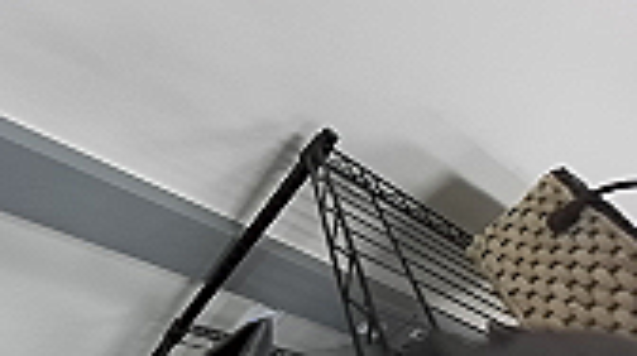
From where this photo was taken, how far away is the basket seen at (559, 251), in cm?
~41.3 cm
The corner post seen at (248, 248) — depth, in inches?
~21.5 in
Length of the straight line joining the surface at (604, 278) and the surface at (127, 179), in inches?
~24.0 in
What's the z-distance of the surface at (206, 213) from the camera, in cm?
~54.5 cm
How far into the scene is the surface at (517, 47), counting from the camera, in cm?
~50.3 cm
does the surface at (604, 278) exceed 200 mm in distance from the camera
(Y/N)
Y
